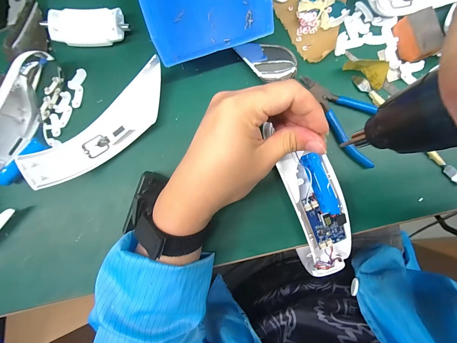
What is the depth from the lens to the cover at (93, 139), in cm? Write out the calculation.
Edges: (28, 185), (161, 85)
Physical size across the view ≈ 17.9 cm
Size in the image = √((161 - 28)² + (185 - 85)²) = 166 px
Focal length ≈ 240 px
Depth = focal length × physical size / size in the image = 240 × 17.9 / 166 = 25.9 cm
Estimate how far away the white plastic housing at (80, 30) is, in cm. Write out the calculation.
Edges: (43, 25), (127, 23)
Physical size across the view ≈ 9.9 cm
Size in the image = √((127 - 43)² + (25 - 23)²) = 84 px
Depth = focal length × physical size / size in the image = 240 × 9.9 / 84 = 28.3 cm
